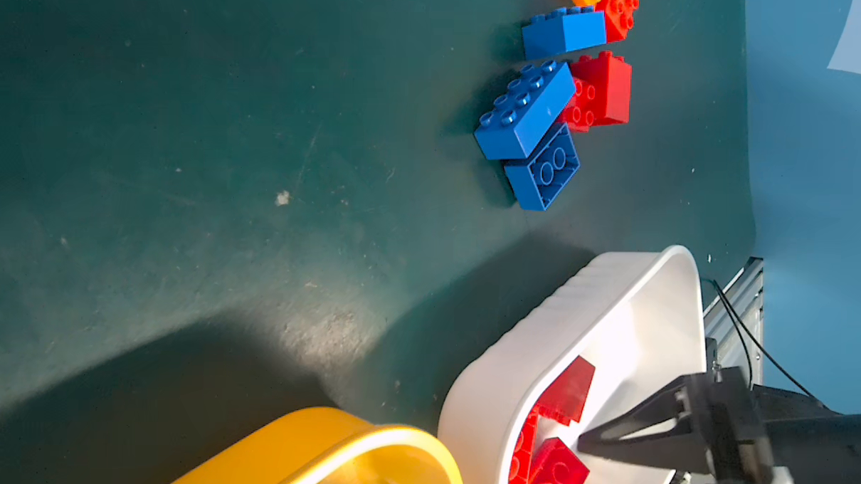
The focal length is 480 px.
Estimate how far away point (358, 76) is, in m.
0.225
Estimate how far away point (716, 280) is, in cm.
59.1
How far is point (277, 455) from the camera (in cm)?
17.2
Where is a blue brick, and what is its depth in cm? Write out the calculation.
Position in the image: (536, 97)
Opposite edges: (486, 157), (565, 64)
Size in the image = √((565 − 486)² + (157 − 64)²) = 122 px
Actual size ≈ 6.9 cm
Depth = focal length × actual size ÷ size in the image = 480 × 6.9 ÷ 122 = 27.1 cm
